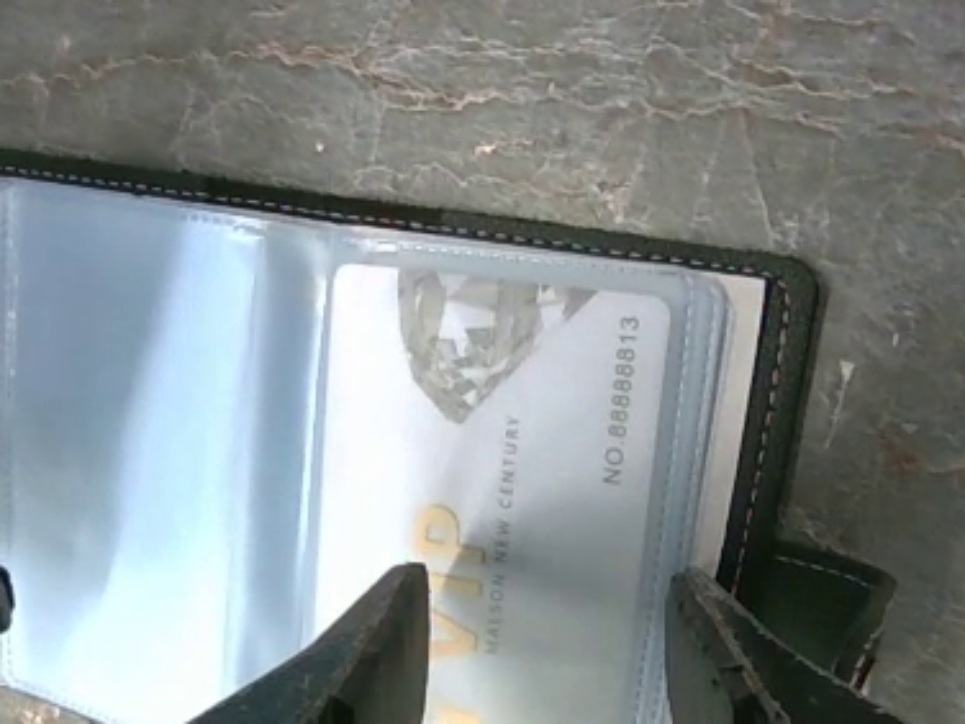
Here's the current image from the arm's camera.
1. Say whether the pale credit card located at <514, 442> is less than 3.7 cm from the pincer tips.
yes
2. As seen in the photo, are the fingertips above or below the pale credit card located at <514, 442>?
below
